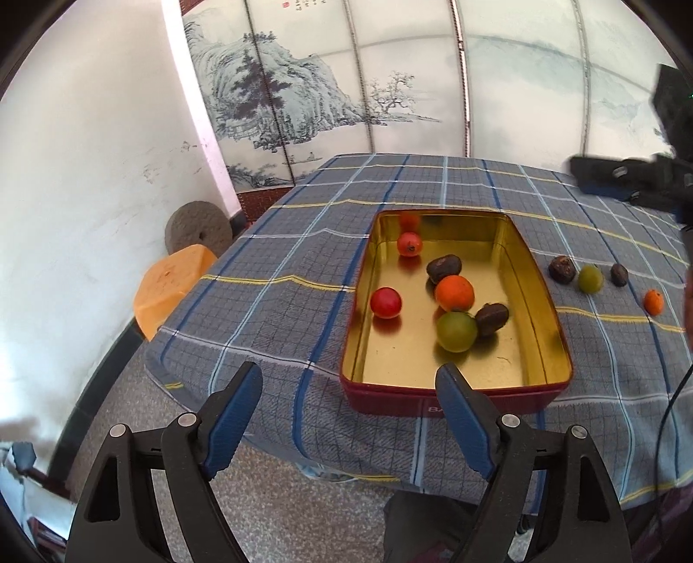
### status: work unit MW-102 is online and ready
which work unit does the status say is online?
MW-102

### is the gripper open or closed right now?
it's open, with a wide gap between the two fingers.

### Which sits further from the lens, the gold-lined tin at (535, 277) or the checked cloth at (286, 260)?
the checked cloth

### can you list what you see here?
there's a gold-lined box with fruit-like items in it, more of them on a checked tablecloth, an orange stool, a round grey object and a painted folding screen.

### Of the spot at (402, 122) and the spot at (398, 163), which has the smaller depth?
the spot at (398, 163)

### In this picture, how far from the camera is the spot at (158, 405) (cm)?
88.7 cm

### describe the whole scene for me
a table covered in a grey and blue checked cloth holds a shiny gold-lined box with colourful fruit-like items inside, and a few more sit on the cloth to the right. behind it there's a screen painted with mountains and trees, and a white wall is on the left. two gripper fingers with blue pads reach in from the bottom.

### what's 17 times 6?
it's 102

